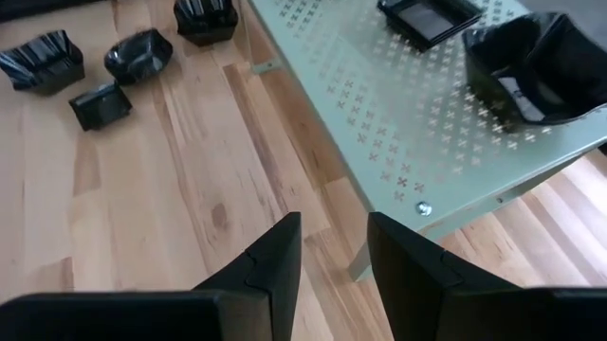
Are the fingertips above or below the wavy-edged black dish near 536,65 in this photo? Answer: below
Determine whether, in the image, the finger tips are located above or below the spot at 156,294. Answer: above
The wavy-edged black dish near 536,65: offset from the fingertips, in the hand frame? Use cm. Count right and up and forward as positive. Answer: [16.6, 4.9, 15.4]
